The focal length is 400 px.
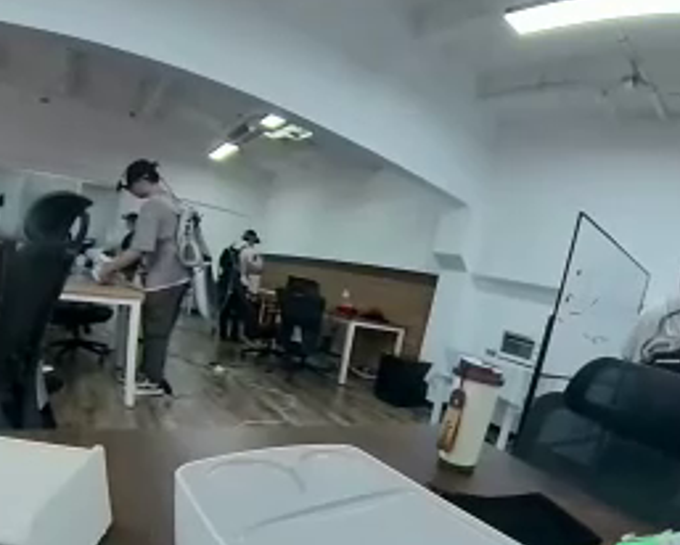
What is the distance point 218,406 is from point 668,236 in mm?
3514

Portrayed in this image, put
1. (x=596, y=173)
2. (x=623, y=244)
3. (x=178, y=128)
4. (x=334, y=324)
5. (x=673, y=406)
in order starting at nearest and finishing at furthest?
(x=673, y=406), (x=623, y=244), (x=596, y=173), (x=334, y=324), (x=178, y=128)

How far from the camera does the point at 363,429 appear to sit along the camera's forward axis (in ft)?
2.38

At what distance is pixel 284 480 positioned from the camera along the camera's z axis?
32.5 centimetres

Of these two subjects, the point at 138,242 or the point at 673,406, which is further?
the point at 138,242

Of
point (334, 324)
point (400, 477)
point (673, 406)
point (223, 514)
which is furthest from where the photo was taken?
point (334, 324)

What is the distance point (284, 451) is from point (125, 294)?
8.887ft

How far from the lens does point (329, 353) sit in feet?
14.92

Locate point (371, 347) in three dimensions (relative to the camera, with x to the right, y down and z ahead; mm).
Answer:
(331, 816, 4420)

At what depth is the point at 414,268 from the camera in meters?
4.25

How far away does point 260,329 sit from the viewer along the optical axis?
4601mm

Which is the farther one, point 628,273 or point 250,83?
point 250,83

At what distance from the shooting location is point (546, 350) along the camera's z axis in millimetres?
1811

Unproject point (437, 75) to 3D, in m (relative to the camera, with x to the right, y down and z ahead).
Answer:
(0.764, -1.782, 3.565)

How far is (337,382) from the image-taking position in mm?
4141

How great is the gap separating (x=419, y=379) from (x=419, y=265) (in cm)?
125.1

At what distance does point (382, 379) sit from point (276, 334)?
46.55 inches

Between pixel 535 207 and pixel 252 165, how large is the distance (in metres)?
4.18

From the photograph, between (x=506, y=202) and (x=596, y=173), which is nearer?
(x=596, y=173)

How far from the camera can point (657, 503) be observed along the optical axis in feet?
1.62

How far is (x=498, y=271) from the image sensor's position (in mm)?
3491

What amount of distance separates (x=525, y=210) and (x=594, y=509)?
3341 millimetres

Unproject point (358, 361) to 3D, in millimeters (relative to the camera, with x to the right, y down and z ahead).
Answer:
(185, 977, 4489)
